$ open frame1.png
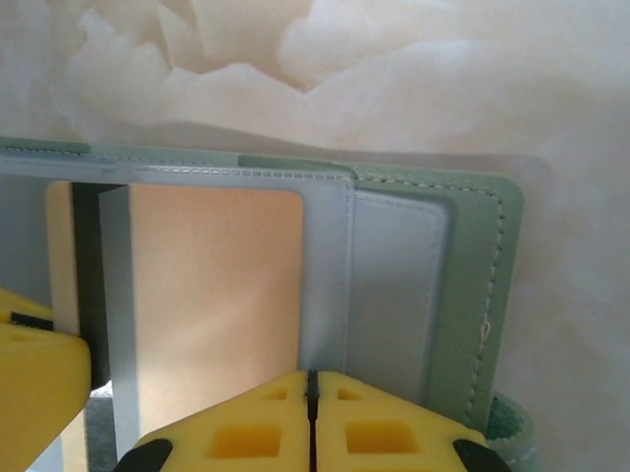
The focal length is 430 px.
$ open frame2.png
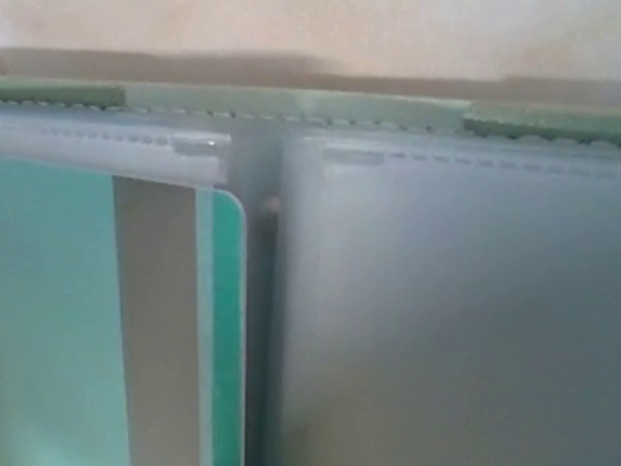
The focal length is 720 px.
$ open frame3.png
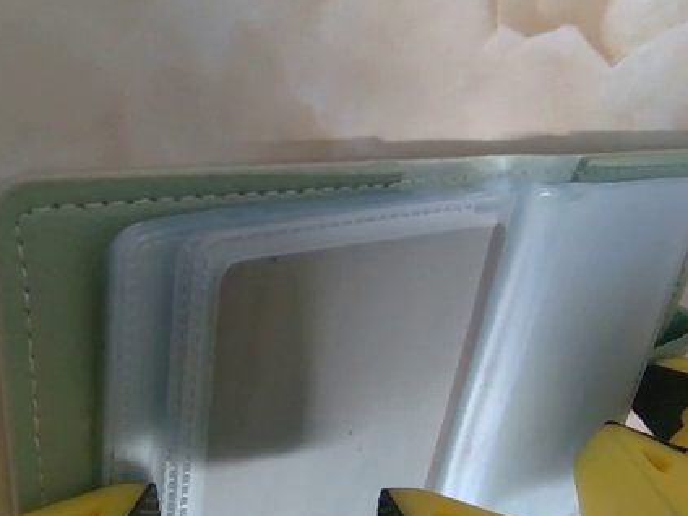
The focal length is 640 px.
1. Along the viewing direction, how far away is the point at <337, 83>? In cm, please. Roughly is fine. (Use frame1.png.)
~9 centimeters
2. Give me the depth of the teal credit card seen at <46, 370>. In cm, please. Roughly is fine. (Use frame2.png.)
~10 centimeters
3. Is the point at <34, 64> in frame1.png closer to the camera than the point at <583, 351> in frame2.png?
no
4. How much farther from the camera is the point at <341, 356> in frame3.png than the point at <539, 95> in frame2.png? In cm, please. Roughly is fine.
2 centimeters
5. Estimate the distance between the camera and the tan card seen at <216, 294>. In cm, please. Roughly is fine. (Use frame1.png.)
~9 centimeters
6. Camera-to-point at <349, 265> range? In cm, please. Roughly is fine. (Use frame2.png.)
~8 centimeters
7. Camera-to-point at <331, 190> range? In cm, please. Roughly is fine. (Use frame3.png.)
~9 centimeters
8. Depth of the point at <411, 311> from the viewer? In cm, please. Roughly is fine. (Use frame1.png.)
~8 centimeters
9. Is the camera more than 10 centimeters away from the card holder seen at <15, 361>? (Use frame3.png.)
no
